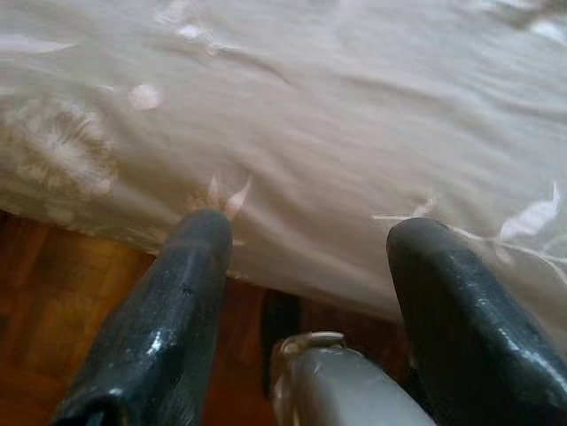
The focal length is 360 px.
Is the distance from the camera to the point at [233, 333] smaller than the distance from the camera to the point at [77, 188]? Return a boolean. False
Say the depth of the point at [446, 44]. A rough figure will do. Tell me briefly. 28 centimetres or so.
What's the distance between the point at [328, 138] and the point at [446, 44]? A rough figure will do. Tell me briefly. Roughly 13 centimetres in a straight line.
Which sits further from the lens, the point at [474, 329] or the point at [198, 13]? Tell me briefly. the point at [198, 13]
Please determine whether the point at [435, 298] is closer to the camera than the point at [328, 138]. Return a boolean. True
